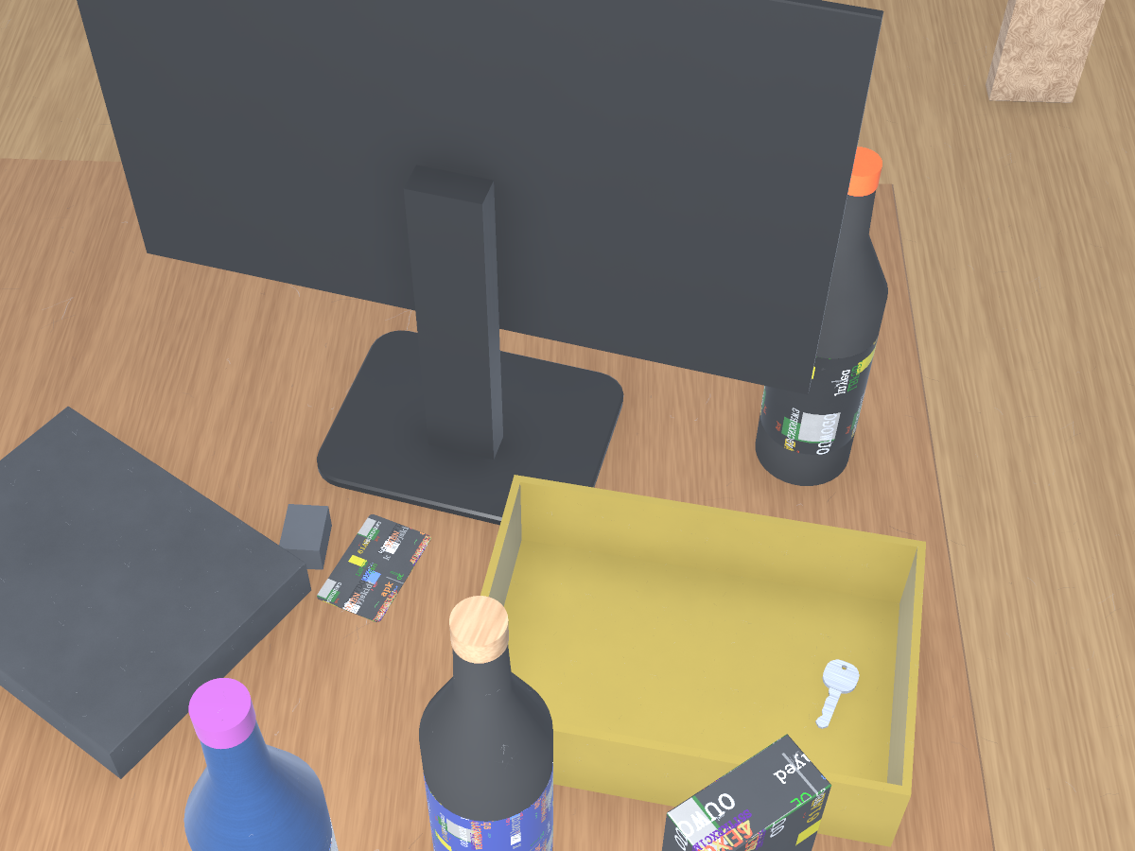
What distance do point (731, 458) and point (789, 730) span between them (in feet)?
0.812

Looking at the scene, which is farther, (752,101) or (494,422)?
(494,422)

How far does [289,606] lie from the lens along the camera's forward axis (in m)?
1.132

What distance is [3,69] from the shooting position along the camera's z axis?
2.825 metres

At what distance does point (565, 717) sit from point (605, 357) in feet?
1.138

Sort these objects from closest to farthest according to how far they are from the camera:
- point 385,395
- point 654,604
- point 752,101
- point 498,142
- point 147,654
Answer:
point 752,101 → point 498,142 → point 147,654 → point 654,604 → point 385,395

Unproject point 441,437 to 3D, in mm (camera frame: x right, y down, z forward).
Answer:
(-100, 9, 1215)

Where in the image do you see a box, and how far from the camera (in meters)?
(124, 589), 1.103 meters

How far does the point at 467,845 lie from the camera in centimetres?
90.0

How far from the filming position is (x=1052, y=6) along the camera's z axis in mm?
2628

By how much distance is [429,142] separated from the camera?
1019 mm

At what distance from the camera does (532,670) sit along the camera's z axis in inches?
43.42

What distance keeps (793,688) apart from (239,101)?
56.2 cm

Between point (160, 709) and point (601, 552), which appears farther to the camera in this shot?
point (601, 552)

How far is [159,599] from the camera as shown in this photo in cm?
109.8

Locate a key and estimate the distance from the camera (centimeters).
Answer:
(836, 686), 109.3 centimeters

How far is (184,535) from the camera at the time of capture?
3.721 feet

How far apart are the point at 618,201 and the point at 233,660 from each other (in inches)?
16.80

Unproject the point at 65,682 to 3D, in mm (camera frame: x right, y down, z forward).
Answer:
(-345, 177, 1054)
